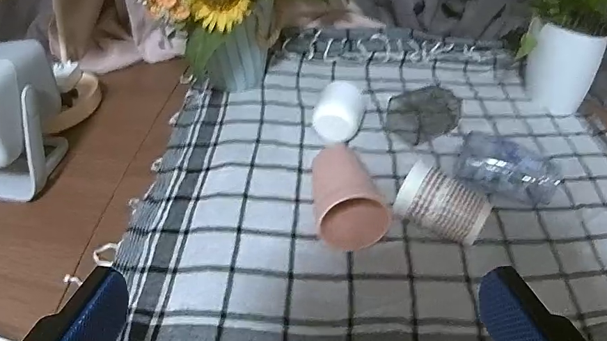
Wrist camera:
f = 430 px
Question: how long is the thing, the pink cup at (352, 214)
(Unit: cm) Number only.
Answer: 11.3

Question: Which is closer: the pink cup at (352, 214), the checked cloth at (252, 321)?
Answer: checked cloth

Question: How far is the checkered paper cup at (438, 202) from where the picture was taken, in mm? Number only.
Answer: 416

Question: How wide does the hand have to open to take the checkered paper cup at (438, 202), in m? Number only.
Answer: 0.058

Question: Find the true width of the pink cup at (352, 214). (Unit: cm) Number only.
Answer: 6.7

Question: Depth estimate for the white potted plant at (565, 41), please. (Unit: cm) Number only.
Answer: 55.8

